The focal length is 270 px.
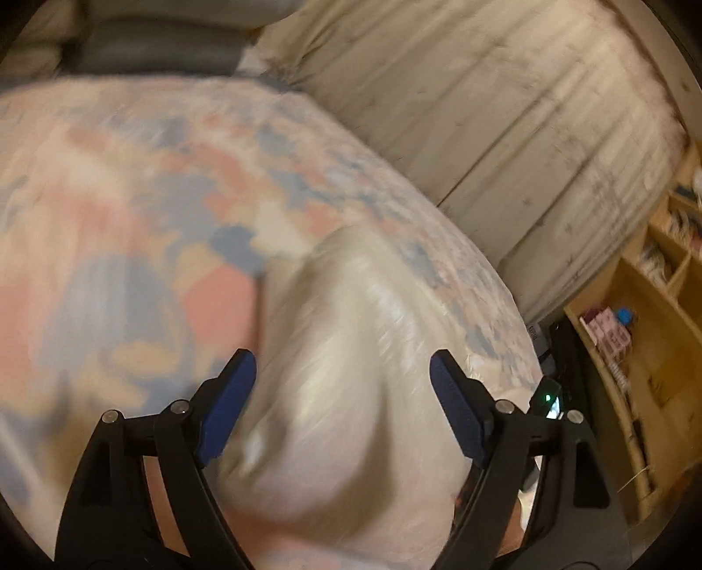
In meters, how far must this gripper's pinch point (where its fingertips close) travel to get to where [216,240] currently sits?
0.21

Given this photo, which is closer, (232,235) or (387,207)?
(232,235)

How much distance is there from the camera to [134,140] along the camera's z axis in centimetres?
26.8

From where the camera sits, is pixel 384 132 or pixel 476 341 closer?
pixel 476 341

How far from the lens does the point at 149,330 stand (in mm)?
165

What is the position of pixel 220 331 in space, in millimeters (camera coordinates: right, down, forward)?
(-108, 47, 210)

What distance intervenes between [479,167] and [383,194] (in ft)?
3.15

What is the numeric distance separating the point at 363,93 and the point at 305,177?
1288 mm

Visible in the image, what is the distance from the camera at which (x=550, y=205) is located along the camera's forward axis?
1.27 m

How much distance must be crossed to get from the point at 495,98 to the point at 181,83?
5.234 ft

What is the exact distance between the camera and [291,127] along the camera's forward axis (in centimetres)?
71.3

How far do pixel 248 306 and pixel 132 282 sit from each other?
0.12 meters

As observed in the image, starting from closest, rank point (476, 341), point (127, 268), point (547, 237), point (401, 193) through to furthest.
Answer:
point (127, 268)
point (476, 341)
point (401, 193)
point (547, 237)

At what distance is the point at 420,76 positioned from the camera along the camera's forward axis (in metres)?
1.26

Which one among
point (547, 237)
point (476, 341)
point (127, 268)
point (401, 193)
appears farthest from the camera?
point (547, 237)

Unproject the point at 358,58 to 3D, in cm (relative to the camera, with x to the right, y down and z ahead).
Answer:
(7.7, -140.2, 130.6)

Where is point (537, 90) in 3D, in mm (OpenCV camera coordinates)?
(1174, -1147, 1034)

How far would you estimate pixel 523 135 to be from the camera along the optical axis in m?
1.19

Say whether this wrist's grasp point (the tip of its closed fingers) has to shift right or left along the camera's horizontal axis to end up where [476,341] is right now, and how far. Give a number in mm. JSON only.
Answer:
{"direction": "right", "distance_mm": 304}

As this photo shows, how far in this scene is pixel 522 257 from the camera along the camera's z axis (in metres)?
1.43

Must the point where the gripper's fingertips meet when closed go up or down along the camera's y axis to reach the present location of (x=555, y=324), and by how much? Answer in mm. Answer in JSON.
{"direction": "down", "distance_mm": 276}

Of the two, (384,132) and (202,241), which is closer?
(202,241)

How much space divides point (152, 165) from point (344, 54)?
169.1 centimetres

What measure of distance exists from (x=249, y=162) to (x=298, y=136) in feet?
1.05

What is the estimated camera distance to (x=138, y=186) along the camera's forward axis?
0.763 ft

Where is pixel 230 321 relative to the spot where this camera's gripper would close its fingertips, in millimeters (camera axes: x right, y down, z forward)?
(-104, 5, 93)

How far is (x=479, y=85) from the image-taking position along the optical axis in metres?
1.17
